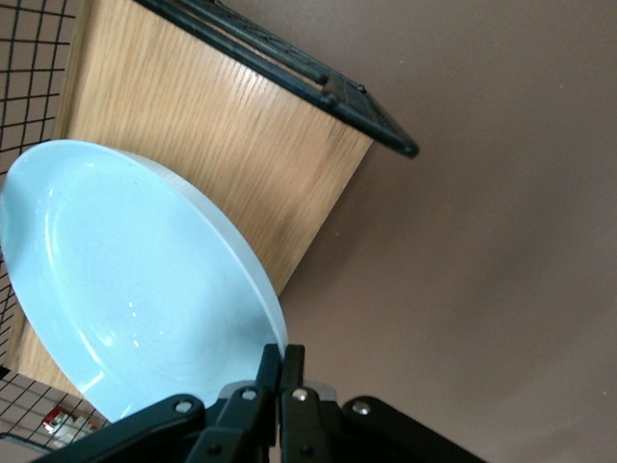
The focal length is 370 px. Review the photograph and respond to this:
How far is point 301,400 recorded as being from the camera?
115mm

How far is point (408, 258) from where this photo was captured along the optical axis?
1.302 feet

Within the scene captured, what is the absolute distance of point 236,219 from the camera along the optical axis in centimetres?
21.2

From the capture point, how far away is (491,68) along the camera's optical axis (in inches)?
12.37

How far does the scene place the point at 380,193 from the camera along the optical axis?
36.8cm

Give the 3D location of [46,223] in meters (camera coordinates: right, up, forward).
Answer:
(-0.136, 0.005, 0.191)

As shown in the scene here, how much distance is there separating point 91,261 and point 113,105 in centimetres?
8.3

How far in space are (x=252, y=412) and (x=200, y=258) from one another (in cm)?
8.1

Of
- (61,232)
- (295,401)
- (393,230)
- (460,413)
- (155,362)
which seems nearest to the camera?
(295,401)

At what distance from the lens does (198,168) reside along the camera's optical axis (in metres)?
0.201

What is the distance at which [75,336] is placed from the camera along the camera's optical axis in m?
0.220

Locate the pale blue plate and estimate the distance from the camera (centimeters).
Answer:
(126, 309), 20.8 centimeters

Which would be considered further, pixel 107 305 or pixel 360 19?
pixel 360 19

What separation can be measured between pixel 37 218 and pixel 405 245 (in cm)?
31.3

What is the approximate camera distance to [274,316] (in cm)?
14.7

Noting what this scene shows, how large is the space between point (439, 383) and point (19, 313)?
0.443m

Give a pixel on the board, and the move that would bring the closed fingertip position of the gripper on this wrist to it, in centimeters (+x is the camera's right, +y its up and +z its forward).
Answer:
[223, 164], offset (-3.6, 9.6, 3.6)

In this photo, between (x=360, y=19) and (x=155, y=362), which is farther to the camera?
(x=360, y=19)

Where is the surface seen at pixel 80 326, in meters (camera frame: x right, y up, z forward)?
(-0.137, -0.056, 0.220)
